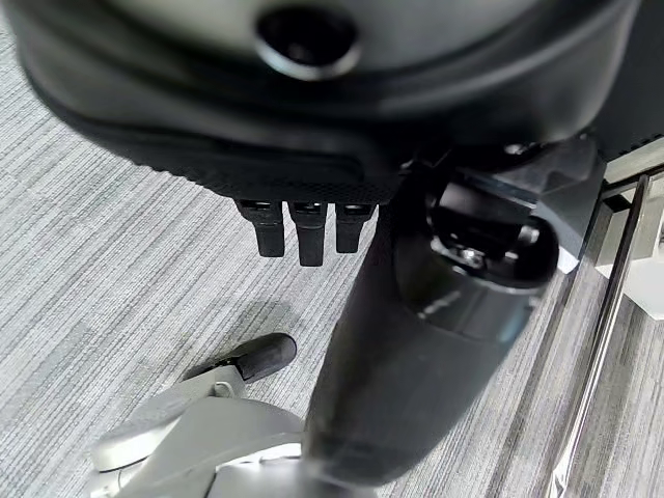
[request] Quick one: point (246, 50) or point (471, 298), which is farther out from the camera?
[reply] Point (471, 298)
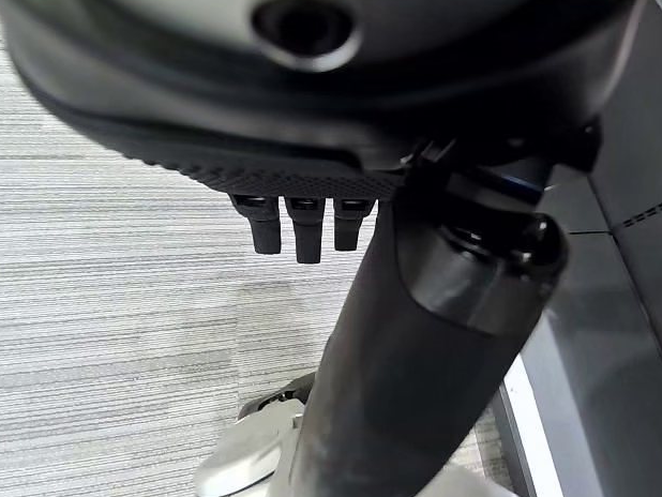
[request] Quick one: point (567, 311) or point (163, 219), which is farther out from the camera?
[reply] Point (163, 219)
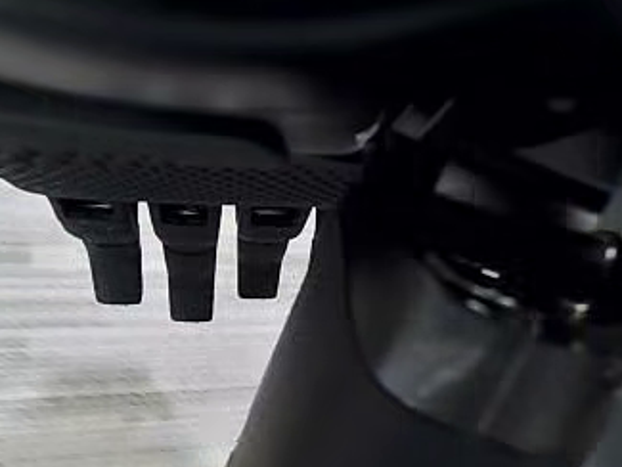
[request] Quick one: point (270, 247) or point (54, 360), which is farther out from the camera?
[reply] Point (54, 360)
